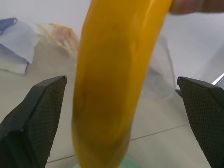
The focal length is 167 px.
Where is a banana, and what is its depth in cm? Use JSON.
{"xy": [119, 68], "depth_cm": 6.6}
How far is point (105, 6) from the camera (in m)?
0.068
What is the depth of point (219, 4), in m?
0.074
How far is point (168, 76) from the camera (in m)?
0.527
